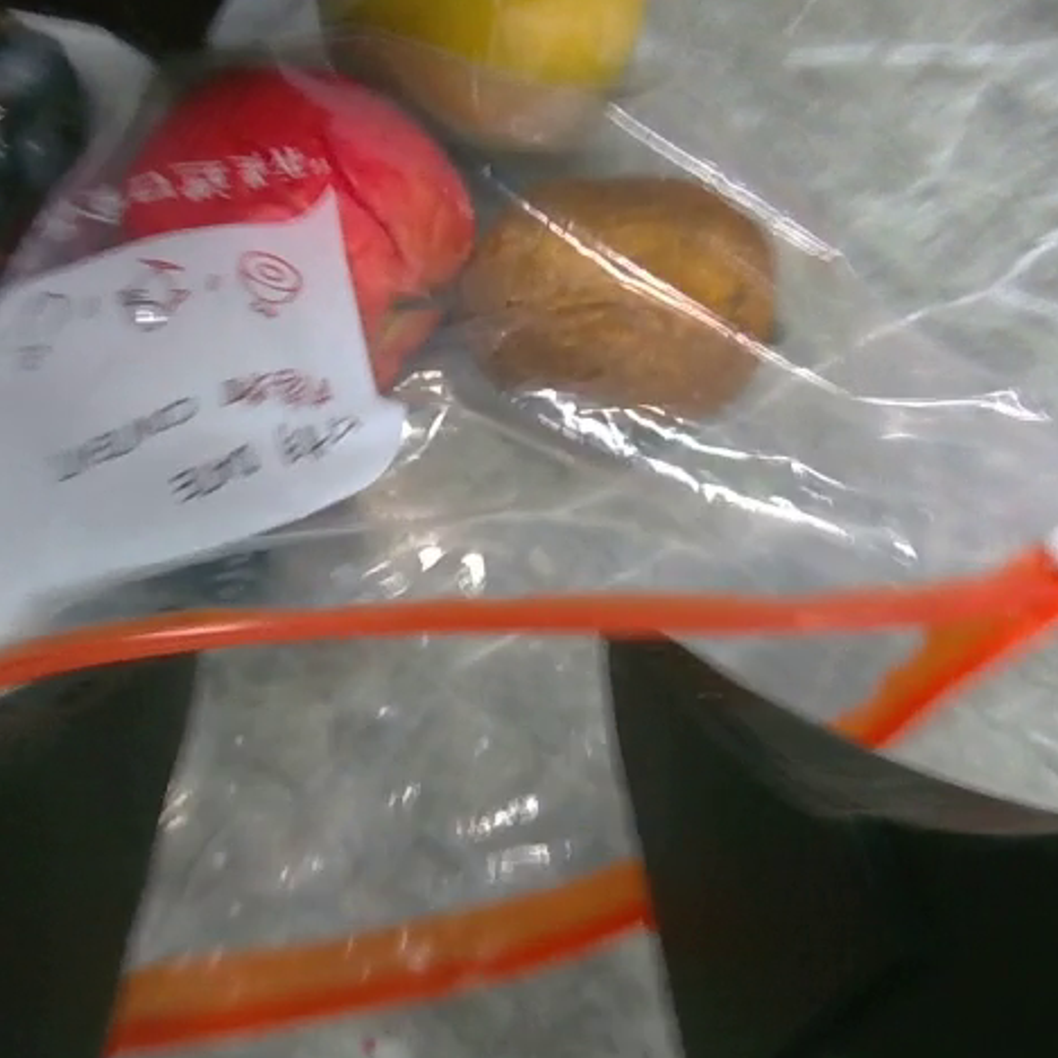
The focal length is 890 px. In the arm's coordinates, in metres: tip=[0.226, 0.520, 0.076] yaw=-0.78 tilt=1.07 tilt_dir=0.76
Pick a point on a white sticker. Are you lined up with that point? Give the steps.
White sticker: at (163, 401)
Spot straight below the gripper: (396, 650)
Error right in the image ≈ -0.037 m
Error up in the image ≈ 0.034 m
Image right, in the arm's axes = (cos(yaw), sin(yaw)) = (cos(-0.78), sin(-0.78)) = (0.711, -0.703)
Image up, in the arm's axes = (-sin(yaw), cos(yaw)) = (0.703, 0.711)
Move = error right * image right + error up * image up = -0.037 * (0.711, -0.703) + 0.034 * (0.703, 0.711) = (-0.002, 0.050) m
New position = tip + move = (0.226, 0.520) + (-0.002, 0.050) = (0.224, 0.570) m
Distance to move = sqrt((-0.002)^2 + 0.050^2) = 0.050 m
Lined up (within 0.02 m)? 0.050 >= 0.02, so no
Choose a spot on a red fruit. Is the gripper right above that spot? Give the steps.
Red fruit: at (258, 141)
Spot straight below the gripper: (396, 650)
Error right in the image ≈ -0.026 m
Error up in the image ≈ 0.086 m
Image right, in the arm's axes = (cos(yaw), sin(yaw)) = (cos(-0.78), sin(-0.78)) = (0.711, -0.703)
Image up, in the arm's axes = (-sin(yaw), cos(yaw)) = (0.703, 0.711)
Move = error right * image right + error up * image up = -0.026 * (0.711, -0.703) + 0.086 * (0.703, 0.711) = (0.042, 0.079) m
New position = tip + move = (0.226, 0.520) + (0.042, 0.079) = (0.268, 0.599) m
Distance to move = sqrt(0.042^2 + 0.079^2) = 0.089 m
Lined up (within 0.02 m)? 0.089 >= 0.02, so no
